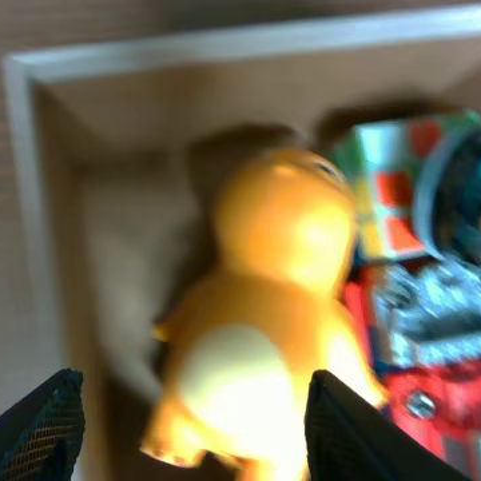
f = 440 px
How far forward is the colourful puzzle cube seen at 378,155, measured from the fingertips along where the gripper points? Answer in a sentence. The forward distance from the fingertips along the gripper's pointing direction to the colourful puzzle cube seen at 378,155 is 4.3 inches.
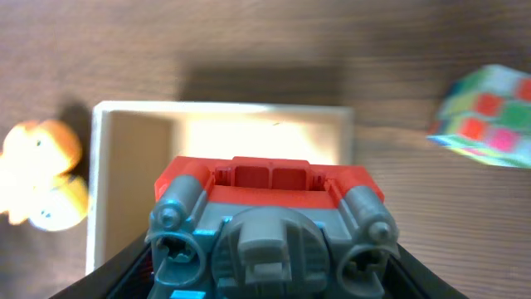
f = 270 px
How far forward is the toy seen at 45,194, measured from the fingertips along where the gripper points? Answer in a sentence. The forward distance from the fingertips along the gripper's pointing direction to the toy seen at 45,194 is 6.5 inches.
